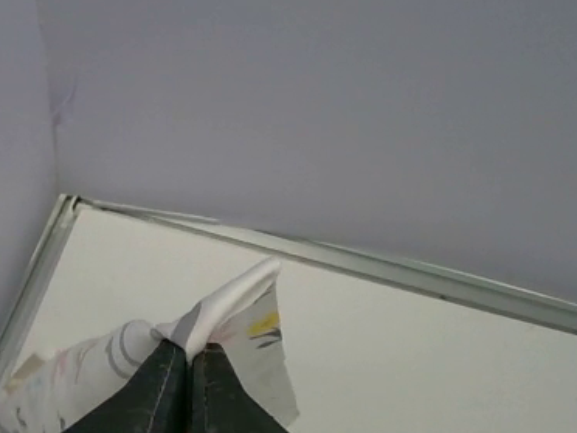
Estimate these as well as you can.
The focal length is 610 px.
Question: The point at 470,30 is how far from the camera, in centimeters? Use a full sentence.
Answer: The estimated depth of the point at 470,30 from the camera is 55.2 centimeters.

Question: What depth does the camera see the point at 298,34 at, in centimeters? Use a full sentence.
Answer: Seen from the camera, the point at 298,34 lies at a depth of 58.3 centimeters.

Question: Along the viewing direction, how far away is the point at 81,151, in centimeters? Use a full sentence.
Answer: The range from the camera to the point at 81,151 is 75.8 centimeters.

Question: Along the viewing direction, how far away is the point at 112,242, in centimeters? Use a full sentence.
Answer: The distance between the lens and the point at 112,242 is 75.7 centimeters.

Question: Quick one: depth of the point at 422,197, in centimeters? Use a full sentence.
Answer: The z-distance from the camera to the point at 422,197 is 73.0 centimeters.

